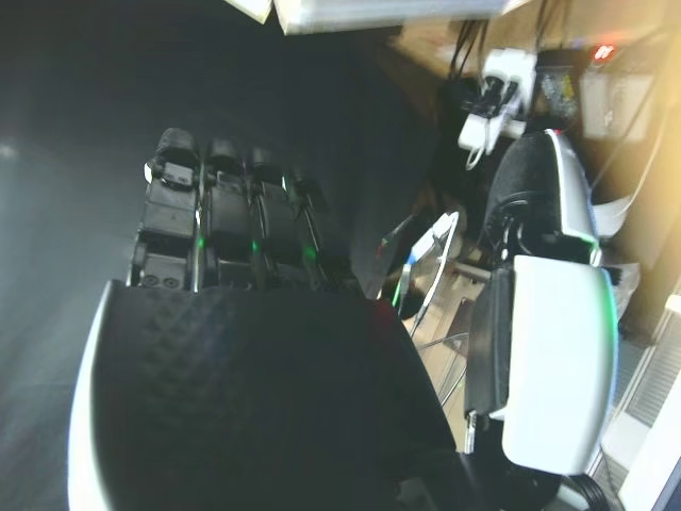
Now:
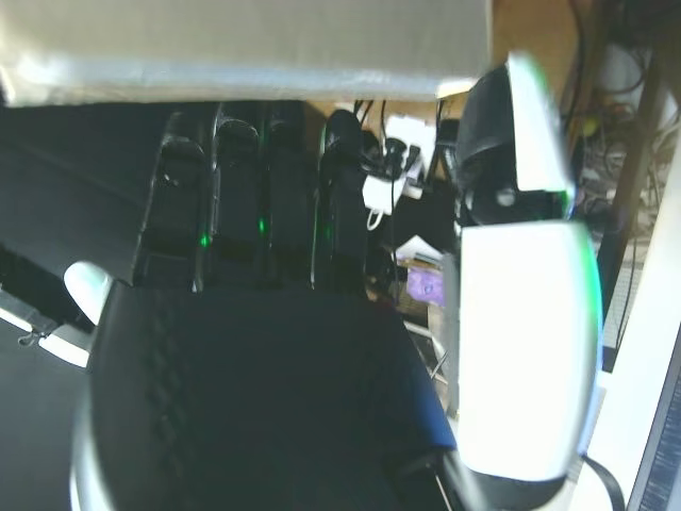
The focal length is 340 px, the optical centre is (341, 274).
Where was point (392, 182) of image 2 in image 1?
[488, 122]
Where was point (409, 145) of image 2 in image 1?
[507, 81]
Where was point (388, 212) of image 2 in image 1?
[487, 151]
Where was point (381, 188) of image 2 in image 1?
[480, 128]
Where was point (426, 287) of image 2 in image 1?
hidden
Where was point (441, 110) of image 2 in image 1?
[540, 40]
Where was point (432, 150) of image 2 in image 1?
[531, 83]
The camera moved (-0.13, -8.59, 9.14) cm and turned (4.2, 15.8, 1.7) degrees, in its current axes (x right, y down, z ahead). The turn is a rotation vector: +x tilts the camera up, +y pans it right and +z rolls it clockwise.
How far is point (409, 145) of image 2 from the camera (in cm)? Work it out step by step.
Match in image 1: (507, 81)
Lens distortion: too large to triangulate
Estimated depth ≈ 56.8 cm
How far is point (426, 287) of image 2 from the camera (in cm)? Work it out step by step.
Match in image 1: hidden, so can't triangulate
Estimated depth ≈ 86.4 cm
